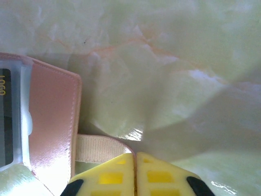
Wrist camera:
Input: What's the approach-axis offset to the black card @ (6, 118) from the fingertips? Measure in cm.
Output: 3.4
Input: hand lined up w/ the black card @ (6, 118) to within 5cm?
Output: no
